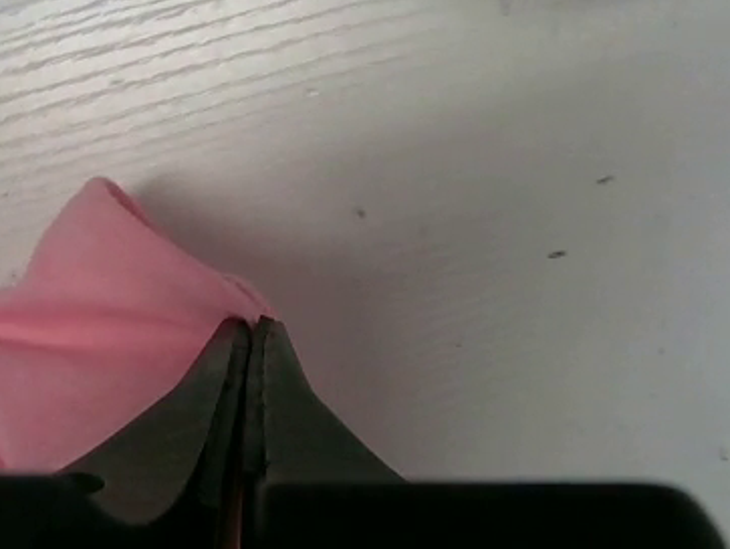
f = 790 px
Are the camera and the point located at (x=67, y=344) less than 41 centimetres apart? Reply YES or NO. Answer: YES.
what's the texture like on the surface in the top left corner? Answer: It has fine wood-grain lines running across it.
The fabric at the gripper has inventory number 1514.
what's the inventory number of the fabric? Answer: 1514
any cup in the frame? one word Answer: No
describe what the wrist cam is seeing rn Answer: The gripper's two dark fingers are closed at the bottom left, at the edge of a piece of pink fabric. The fabric runs off the left side of the frame. The rest of the view is a pale surface with a few small dark marks and a shadow across it.
